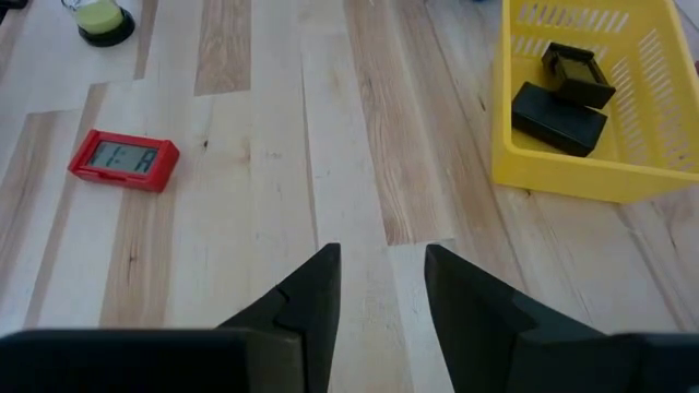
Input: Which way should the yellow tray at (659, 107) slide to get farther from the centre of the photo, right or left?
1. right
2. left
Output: 1. right
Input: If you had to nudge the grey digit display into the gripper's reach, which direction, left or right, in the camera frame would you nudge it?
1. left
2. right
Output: 2. right
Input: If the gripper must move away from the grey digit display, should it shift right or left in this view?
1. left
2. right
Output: 2. right
